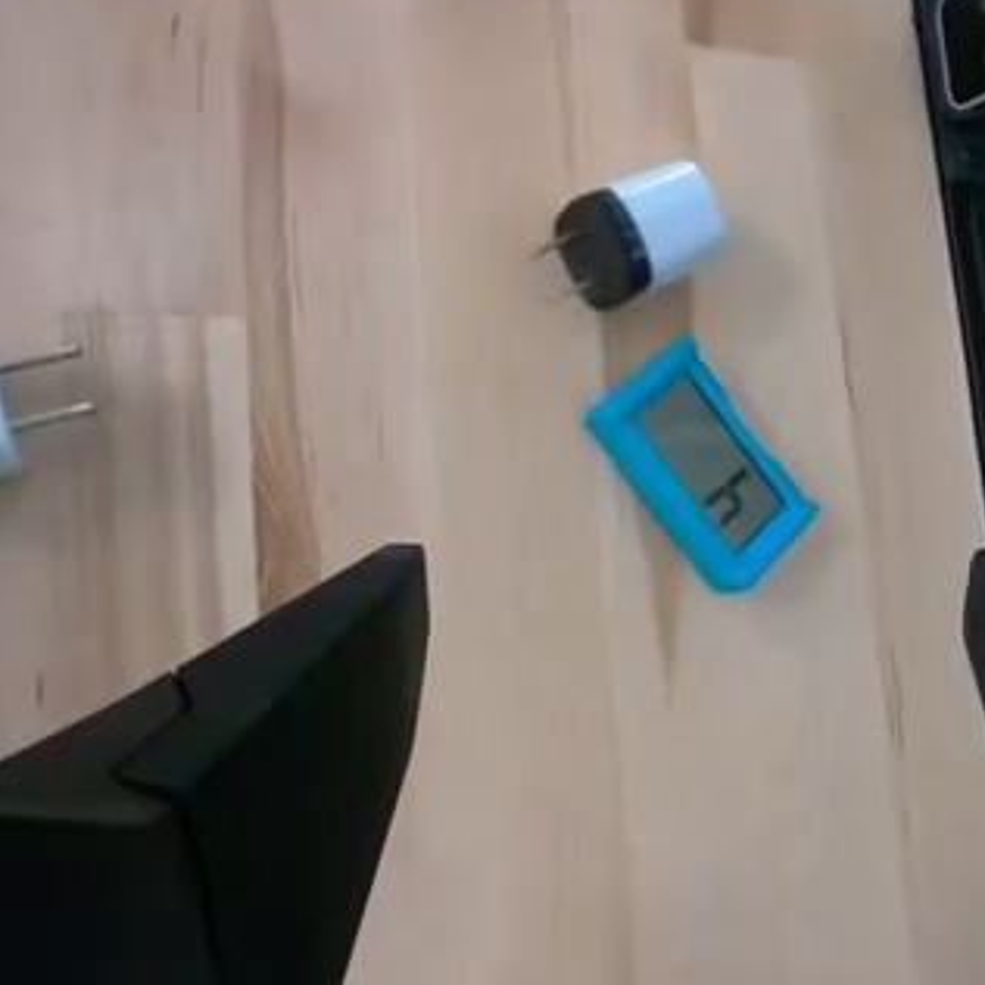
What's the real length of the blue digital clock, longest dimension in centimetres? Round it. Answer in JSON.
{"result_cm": 6}
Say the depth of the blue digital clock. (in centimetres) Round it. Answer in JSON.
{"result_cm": 28}
